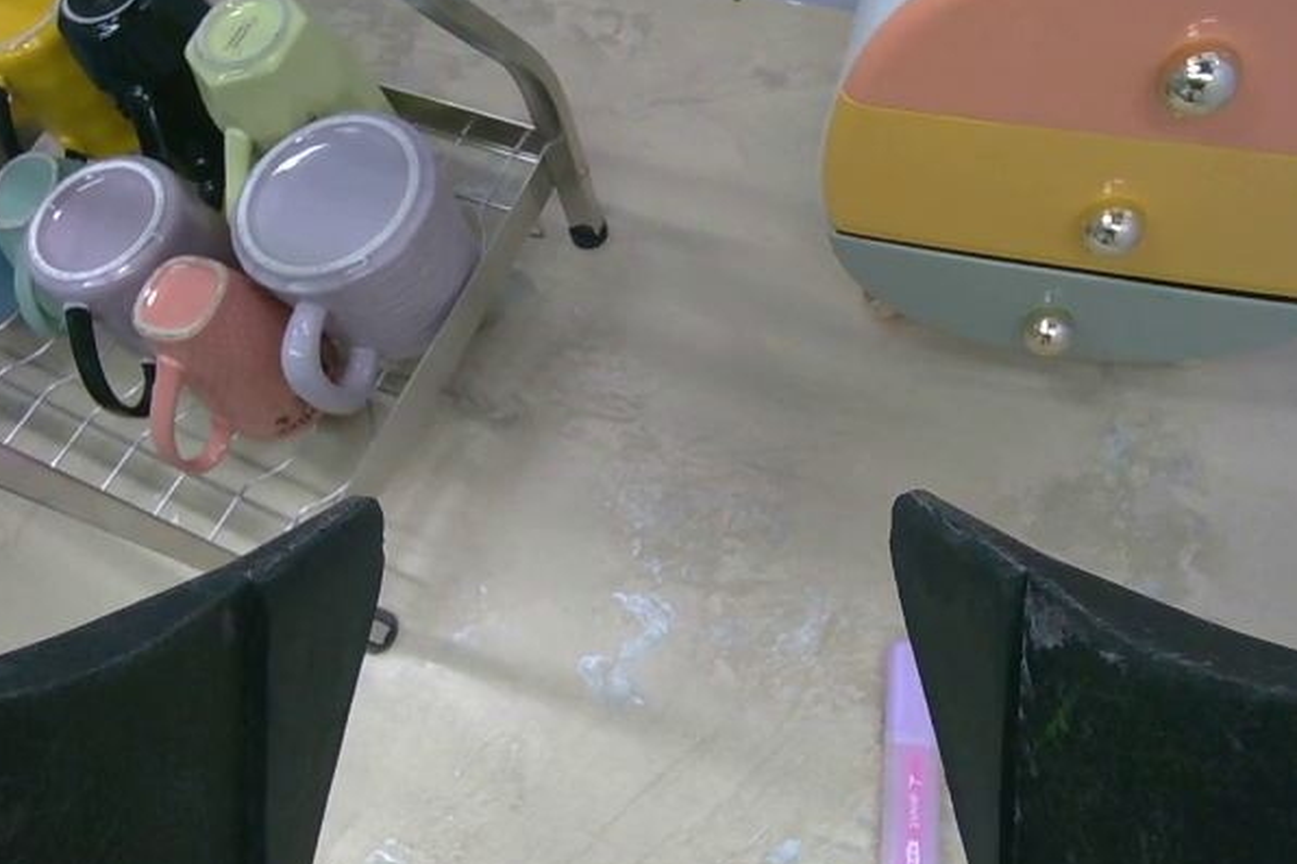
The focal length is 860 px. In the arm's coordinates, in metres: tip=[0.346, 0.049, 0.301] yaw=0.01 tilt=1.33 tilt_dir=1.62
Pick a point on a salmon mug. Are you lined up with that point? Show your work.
Salmon mug: pixel (214, 325)
Spot straight below the gripper: (731, 701)
Offset right in the image ≈ -0.214 m
Offset up in the image ≈ 0.147 m
Image right, in the arm's axes = (cos(yaw), sin(yaw)) = (cos(0.01), sin(0.01)) = (1.000, 0.010)
Image up, in the arm's axes = (-sin(yaw), cos(yaw)) = (-0.010, 1.000)
Move = offset right × image right + offset up × image up = -0.214 × (1.000, 0.010) + 0.147 × (-0.010, 1.000) = (-0.215, 0.145) m
Target = tip + move = (0.346, 0.049) + (-0.215, 0.145) = (0.131, 0.194) m
Length of the move = √((-0.215)² + 0.145²) = 0.259 m
Lined up (within 0.02 m)? 0.259 ≥ 0.02, so no
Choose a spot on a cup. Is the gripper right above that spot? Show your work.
Cup: pixel (120, 216)
Spot straight below the gripper: (731, 701)
Offset right in the image ≈ -0.278 m
Offset up in the image ≈ 0.213 m
Image right, in the arm's axes = (cos(yaw), sin(yaw)) = (cos(0.01), sin(0.01)) = (1.000, 0.010)
Image up, in the arm's axes = (-sin(yaw), cos(yaw)) = (-0.010, 1.000)
Move = offset right × image right + offset up × image up = -0.278 × (1.000, 0.010) + 0.213 × (-0.010, 1.000) = (-0.280, 0.210) m
Target = tip + move = (0.346, 0.049) + (-0.280, 0.210) = (0.066, 0.259) m
Length of the move = √((-0.280)² + 0.210²) = 0.350 m
Lined up (within 0.02 m)? 0.350 ≥ 0.02, so no
